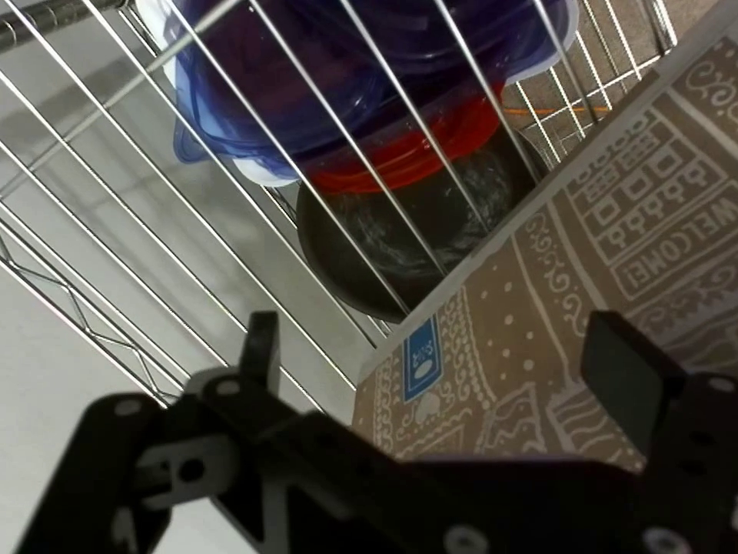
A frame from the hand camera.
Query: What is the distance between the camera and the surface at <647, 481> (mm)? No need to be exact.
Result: approximately 84 mm
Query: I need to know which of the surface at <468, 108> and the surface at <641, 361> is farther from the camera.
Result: the surface at <468, 108>
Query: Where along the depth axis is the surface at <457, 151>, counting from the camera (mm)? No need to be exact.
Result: approximately 423 mm
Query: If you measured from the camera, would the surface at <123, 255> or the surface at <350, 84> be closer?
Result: the surface at <350, 84>
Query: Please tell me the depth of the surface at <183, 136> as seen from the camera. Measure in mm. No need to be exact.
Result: approximately 427 mm
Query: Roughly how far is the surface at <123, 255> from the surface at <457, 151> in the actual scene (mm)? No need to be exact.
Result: approximately 366 mm
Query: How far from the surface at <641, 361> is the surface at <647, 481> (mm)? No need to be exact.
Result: approximately 59 mm
